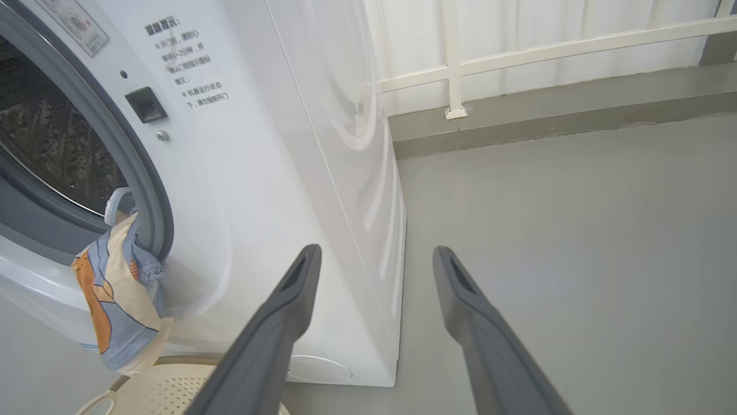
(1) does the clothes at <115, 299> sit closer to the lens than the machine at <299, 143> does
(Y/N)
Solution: N
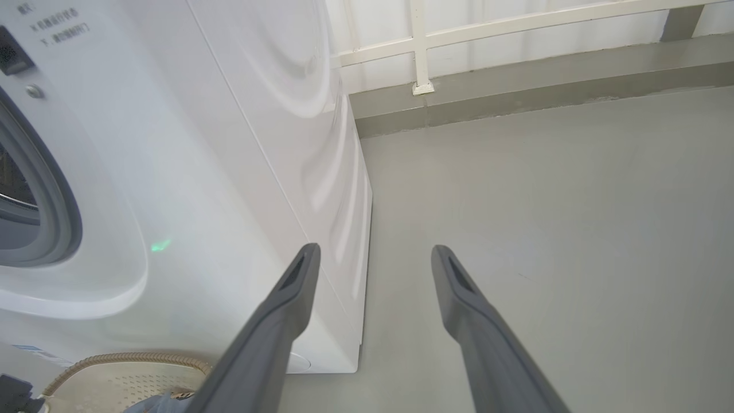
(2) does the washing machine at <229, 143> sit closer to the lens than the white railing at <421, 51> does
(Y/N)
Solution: Y
